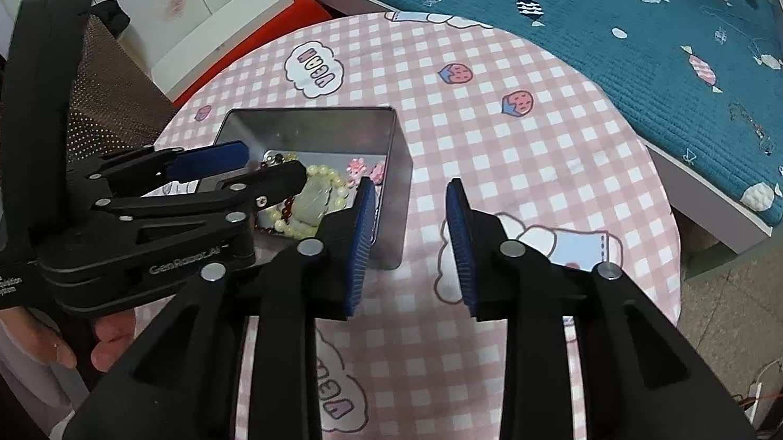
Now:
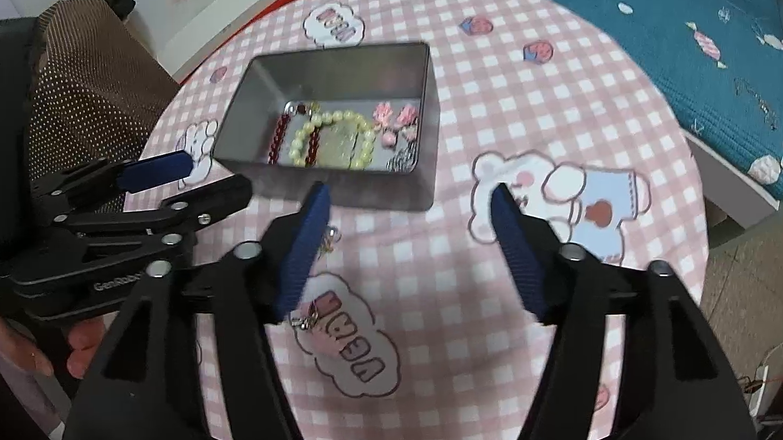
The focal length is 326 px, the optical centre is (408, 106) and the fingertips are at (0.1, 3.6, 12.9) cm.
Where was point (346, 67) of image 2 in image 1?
[320, 122]
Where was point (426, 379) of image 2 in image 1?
[392, 421]
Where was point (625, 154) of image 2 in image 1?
[599, 215]
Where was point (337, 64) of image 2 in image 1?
[311, 118]
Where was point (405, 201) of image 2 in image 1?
[372, 263]
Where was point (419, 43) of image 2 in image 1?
[385, 108]
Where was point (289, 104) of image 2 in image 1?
[267, 152]
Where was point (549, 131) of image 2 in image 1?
[522, 191]
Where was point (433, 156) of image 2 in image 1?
[402, 215]
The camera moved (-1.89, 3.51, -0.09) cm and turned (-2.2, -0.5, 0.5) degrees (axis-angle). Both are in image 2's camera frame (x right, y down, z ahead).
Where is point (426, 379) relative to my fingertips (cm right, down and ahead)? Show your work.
Same point in image 1: (392, 421)
Lens distortion: too large to triangulate
Depth by eye ≈ 14.4 cm
Right of the camera ≈ 1.1 cm
Down from the camera ≈ 16.5 cm
From the fingertips = (right, down, depth) - fingertips = (1.1, 16.5, 14.4) - (0.1, 3.6, 12.9) = (1.0, 12.9, 1.5) cm
Between the fingers? no
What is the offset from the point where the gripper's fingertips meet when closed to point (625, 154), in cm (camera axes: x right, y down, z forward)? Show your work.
Same point in image 1: (599, 215)
Lens distortion: too large to triangulate
Depth by eye ≈ 20.2 cm
Right of the camera ≈ 16.2 cm
Down from the camera ≈ 3.6 cm
From the fingertips = (right, down, depth) - fingertips = (16.2, 3.6, 20.2) - (0.1, 3.6, 12.9) = (16.1, 0.0, 7.3) cm
Between the fingers? no
